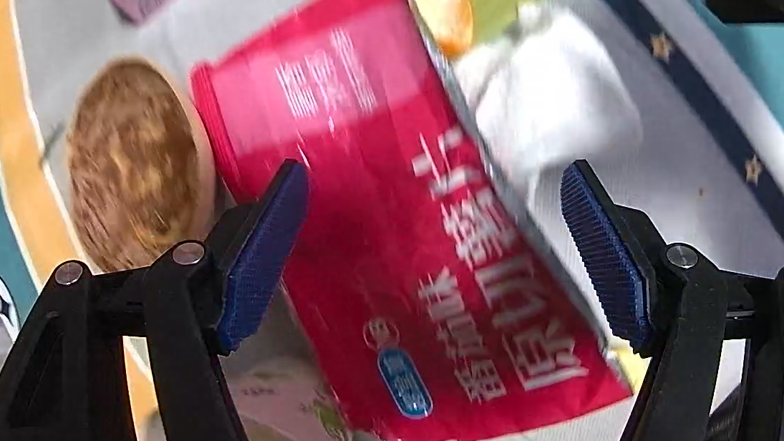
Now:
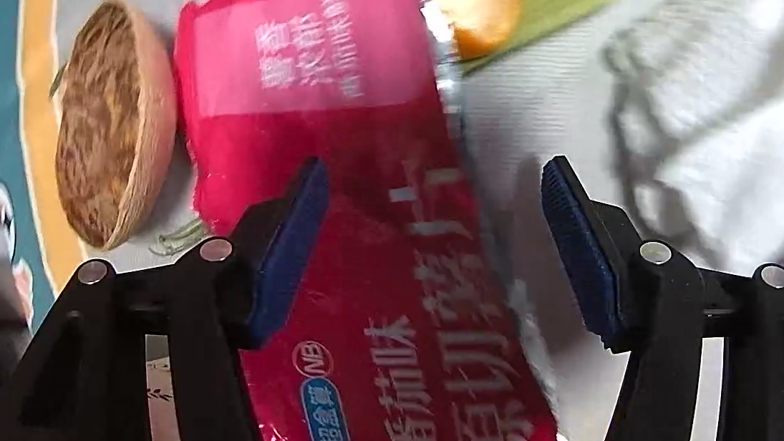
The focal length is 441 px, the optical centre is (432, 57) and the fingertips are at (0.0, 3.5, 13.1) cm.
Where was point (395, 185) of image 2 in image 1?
[417, 162]
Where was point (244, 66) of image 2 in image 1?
[272, 104]
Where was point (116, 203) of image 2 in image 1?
[151, 251]
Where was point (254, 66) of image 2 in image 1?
[282, 102]
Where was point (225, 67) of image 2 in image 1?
[253, 108]
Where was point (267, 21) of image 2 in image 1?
[285, 63]
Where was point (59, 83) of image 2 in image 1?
[52, 151]
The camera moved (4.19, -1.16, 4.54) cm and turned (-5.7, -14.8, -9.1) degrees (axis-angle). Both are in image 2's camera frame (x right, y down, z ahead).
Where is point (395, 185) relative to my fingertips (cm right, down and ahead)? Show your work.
Same point in image 1: (417, 162)
Lens distortion: small
Corrected for the turn = (417, 162) rotated by (5.7, 14.8, 9.1) degrees = (518, 124)
Disparity in x = 518 - 395 = 123 px
Pixels from centre = 518 - 432 = 86 px
Depth = (focal length * move right - pixels from centre * move ahead) / disparity = (441 * 4.19 - 86 * 4.54) / 123 = (1847.79 - 390.44) / 123 = 1457.35 / 123 = 11.8 cm
Right of the camera = (x - centre x) * depth / focal length = (395 - 432) * 11.8 / 441 = -1.0 cm
Down from the camera = (y - centre y) * depth / focal length = (185 - 57) * 11.8 / 441 = 3.4 cm
From the fingertips = (right, down, depth) - fingertips = (-1.0, 3.4, 11.8) - (0.0, 3.5, 13.1) = (-1.0, -0.1, -1.3) cm
Would the fingertips close on that exact spot? yes
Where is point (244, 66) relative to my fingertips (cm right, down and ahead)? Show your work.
Same point in image 1: (272, 104)
Lens distortion: small
Corrected for the turn = (272, 104) rotated by (5.7, 14.8, 9.1) degrees = (391, 43)
Disparity in x = 391 - 244 = 147 px
Pixels from centre = 391 - 432 = -41 px
Depth = (focal length * move right - pixels from centre * move ahead) / disparity = (441 * 4.19 - (-41) * 4.54) / 147 = (1847.79 - (-186.14)) / 147 = 2033.93 / 147 = 13.8 cm
Right of the camera ~ -6.3 cm
Down from the camera ~ 0.3 cm
From the fingertips = (right, down, depth) - fingertips = (-6.3, 0.3, 13.8) - (0.0, 3.5, 13.1) = (-6.3, -3.2, 0.7) cm
Would the fingertips close on that exact spot? no
